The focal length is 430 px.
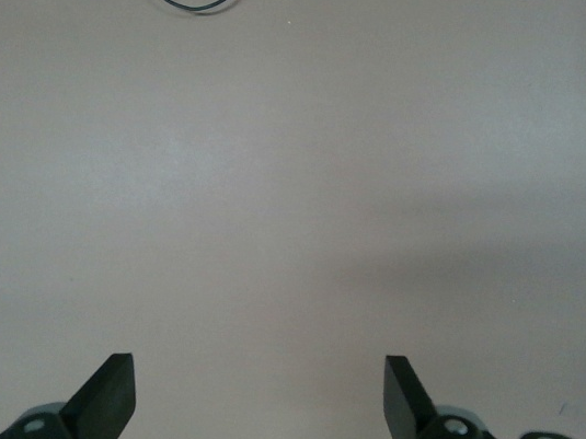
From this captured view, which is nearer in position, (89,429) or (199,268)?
(89,429)

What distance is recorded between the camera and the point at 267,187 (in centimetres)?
60.7

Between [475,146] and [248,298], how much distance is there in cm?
38.9

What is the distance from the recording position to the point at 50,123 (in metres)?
0.609

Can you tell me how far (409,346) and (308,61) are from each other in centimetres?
43.3

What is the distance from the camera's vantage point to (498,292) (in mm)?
611

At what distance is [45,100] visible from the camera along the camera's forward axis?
0.606m

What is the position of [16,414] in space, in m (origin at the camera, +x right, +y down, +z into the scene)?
(-0.432, 0.305, 0.650)

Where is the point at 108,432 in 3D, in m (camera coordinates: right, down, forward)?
(-0.057, 0.066, 0.129)

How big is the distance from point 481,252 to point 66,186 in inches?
23.99

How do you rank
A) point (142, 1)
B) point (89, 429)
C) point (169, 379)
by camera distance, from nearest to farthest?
point (89, 429), point (142, 1), point (169, 379)

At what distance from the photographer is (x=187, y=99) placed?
60.1cm

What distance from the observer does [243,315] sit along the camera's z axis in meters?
0.625

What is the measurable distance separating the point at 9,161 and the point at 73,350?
0.983 ft

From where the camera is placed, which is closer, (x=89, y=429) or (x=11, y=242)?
(x=89, y=429)

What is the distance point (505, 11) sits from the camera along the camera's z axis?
57.9cm

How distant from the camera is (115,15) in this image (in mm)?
594

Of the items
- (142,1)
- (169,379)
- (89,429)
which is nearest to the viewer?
(89,429)

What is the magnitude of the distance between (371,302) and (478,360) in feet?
0.585

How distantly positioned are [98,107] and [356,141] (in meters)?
0.374

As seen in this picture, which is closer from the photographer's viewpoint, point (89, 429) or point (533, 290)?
point (89, 429)

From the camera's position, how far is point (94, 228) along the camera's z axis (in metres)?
0.620

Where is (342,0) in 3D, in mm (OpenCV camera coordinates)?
(68, -302, 584)
